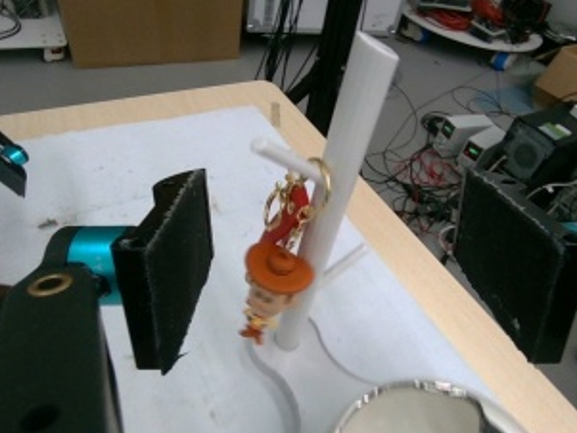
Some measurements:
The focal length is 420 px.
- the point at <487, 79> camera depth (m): 2.41
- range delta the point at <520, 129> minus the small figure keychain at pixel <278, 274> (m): 1.11
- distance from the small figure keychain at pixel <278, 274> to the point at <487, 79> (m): 2.62
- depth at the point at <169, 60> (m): 1.90
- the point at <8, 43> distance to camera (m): 1.68
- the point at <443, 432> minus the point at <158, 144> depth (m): -0.27
